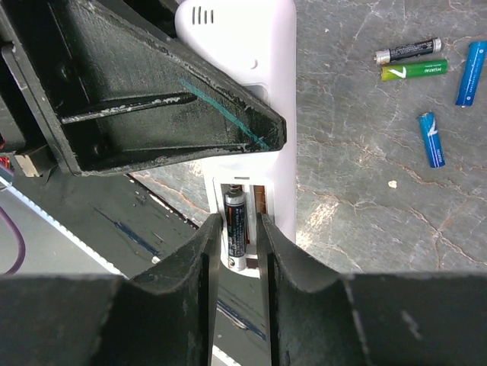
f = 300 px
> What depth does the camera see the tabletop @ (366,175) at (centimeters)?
The depth is 25.3 cm.
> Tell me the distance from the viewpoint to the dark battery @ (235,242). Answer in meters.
Looks like 0.152 m.
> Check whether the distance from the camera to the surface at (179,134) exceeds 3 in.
Yes
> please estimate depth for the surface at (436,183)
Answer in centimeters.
Approximately 23.9 cm.
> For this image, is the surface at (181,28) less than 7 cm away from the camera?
No
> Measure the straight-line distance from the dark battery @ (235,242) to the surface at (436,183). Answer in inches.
I get 7.3 in.
